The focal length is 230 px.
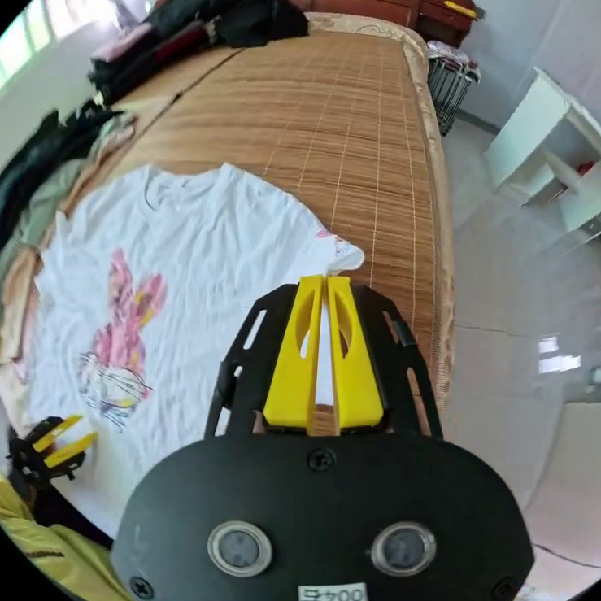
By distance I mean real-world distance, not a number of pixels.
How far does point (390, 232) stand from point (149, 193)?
444 millimetres

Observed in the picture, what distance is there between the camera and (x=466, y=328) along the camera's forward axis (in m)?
0.831

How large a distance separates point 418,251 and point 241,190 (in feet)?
0.976

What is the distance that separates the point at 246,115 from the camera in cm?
41.8

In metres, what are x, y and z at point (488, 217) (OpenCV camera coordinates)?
(1.064, -0.467, 0.952)

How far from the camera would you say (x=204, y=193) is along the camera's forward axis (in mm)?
349

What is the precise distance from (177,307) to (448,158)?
1.618 meters

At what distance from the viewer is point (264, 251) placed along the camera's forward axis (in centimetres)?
30.9

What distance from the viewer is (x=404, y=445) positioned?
46mm

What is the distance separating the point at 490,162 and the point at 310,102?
1.444 meters

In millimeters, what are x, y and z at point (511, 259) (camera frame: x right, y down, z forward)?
(1157, -216, 886)

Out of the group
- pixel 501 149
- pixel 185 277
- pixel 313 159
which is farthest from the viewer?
pixel 501 149

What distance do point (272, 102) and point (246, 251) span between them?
435 mm

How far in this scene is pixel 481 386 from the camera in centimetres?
76.4

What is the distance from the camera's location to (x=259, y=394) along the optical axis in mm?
68

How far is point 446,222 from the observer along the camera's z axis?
318 mm

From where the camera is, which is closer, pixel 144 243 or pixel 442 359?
pixel 442 359

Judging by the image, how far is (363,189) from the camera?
0.340 meters

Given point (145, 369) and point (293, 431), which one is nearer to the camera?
point (293, 431)

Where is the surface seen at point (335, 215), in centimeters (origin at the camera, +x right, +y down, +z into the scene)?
(5.2, -13.0, 32.9)

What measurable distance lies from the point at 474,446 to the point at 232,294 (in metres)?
1.171

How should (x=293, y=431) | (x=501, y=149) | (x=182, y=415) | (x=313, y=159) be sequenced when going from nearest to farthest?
(x=293, y=431) → (x=182, y=415) → (x=313, y=159) → (x=501, y=149)

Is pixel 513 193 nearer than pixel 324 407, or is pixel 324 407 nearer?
pixel 324 407
